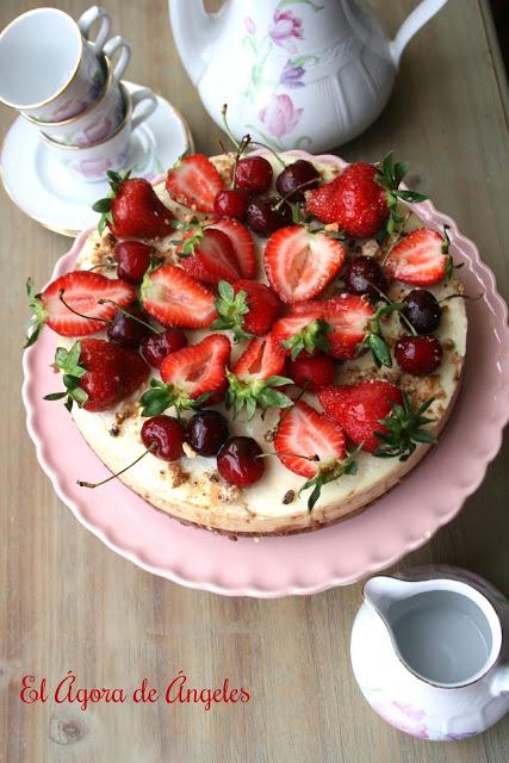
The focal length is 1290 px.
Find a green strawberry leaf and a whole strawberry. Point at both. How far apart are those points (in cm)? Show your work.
Green strawberry leaf: pixel (255, 394), depth ≈ 54.4 cm
Whole strawberry: pixel (362, 198), depth ≈ 58.7 cm
Offset across the image ≈ 10.1 cm
Depth offset = 58.7 − 54.4 = 4.3 cm
Distance = √(offset across the image² + depth offset²) = √(10.1² + 4.3²) = 11.0 cm
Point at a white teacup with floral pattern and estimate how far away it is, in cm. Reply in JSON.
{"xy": [107, 147], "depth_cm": 70.2}
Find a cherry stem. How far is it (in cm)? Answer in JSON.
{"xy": [117, 473], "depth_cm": 57.2}
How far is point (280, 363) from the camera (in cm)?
55.5
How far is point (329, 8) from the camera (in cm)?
63.9
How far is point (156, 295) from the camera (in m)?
0.579
